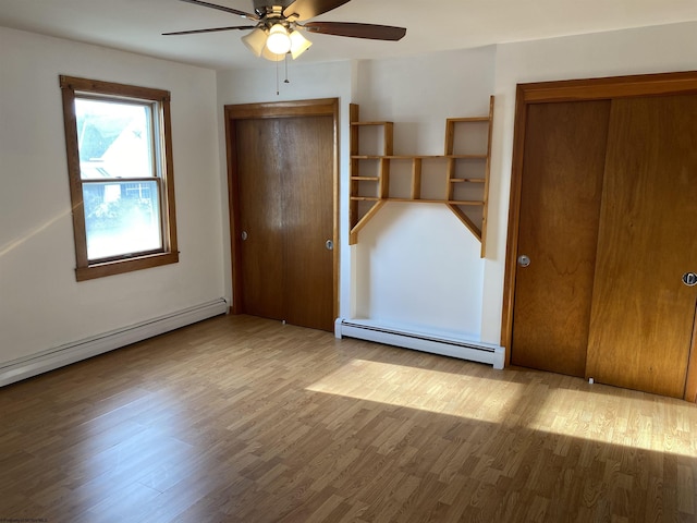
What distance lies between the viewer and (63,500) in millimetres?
2463

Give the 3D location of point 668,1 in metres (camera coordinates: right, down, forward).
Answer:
(1.75, -1.42, 2.78)

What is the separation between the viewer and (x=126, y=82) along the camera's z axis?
4.31 m

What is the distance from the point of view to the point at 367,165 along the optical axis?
4617mm

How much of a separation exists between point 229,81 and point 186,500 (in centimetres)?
400

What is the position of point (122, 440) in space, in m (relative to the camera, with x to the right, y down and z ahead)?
(-1.34, 1.06, 3.01)

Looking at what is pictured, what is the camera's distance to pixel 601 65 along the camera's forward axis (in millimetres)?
3469

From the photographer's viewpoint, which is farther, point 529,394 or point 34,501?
point 529,394

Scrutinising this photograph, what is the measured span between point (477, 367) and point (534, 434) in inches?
41.3

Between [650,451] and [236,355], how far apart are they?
3.07 m

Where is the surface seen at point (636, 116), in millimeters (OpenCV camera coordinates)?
(1956, -987, 3441)

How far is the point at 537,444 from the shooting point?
3.00 meters

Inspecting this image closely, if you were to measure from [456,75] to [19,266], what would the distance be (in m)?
3.65

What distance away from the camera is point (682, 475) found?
2693 mm

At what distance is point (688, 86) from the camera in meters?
3.23

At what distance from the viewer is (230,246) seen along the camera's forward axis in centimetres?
543

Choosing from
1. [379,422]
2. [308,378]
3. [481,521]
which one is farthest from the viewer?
[308,378]

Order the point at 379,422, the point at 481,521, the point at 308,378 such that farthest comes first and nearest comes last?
the point at 308,378
the point at 379,422
the point at 481,521

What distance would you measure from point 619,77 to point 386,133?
69.7 inches

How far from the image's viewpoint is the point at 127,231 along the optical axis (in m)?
4.56

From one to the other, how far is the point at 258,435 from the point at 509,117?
113 inches

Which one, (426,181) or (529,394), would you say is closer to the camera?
(529,394)

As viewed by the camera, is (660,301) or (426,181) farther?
(426,181)
